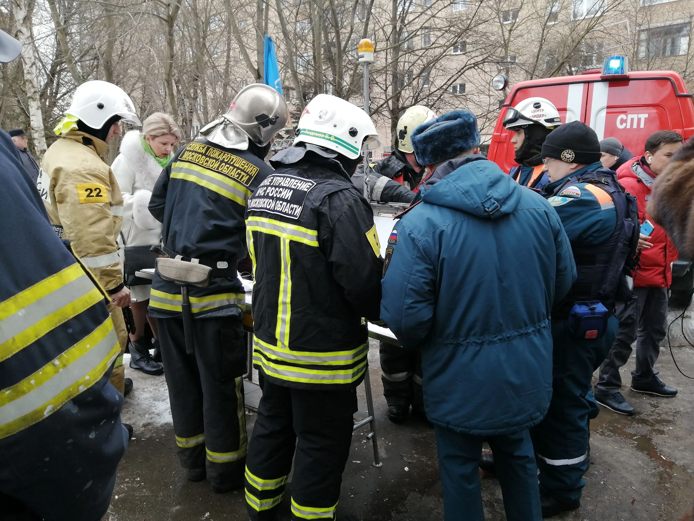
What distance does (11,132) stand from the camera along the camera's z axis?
20.9 ft

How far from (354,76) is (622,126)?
7.06 m

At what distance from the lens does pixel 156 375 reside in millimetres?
4461

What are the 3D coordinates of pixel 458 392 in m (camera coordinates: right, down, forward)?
(0.47, 0.55, 2.07)

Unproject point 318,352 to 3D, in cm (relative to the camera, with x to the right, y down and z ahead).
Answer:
(-13, 42, 225)

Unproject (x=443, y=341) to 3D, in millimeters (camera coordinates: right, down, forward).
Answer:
(413, 345, 2105)

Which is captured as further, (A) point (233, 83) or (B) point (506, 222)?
(A) point (233, 83)

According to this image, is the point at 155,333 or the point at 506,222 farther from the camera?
the point at 155,333

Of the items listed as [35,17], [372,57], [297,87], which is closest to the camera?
[372,57]

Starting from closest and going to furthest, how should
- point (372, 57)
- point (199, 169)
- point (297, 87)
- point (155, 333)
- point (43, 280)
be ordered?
point (43, 280), point (199, 169), point (155, 333), point (372, 57), point (297, 87)

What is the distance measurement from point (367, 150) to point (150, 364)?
111 inches

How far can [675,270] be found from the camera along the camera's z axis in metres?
3.43

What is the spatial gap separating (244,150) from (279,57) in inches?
442

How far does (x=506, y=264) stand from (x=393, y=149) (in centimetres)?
266

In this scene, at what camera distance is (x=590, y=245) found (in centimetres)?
258

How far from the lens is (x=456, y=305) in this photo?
6.72 feet

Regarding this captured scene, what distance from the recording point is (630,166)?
409cm

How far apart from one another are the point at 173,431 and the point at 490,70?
52.5 feet

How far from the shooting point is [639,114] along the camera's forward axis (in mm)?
4797

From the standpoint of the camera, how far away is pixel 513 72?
57.9ft

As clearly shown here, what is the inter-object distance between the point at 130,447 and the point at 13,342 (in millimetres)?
2840

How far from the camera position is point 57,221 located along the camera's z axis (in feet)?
10.8

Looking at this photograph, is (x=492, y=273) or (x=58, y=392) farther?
(x=492, y=273)
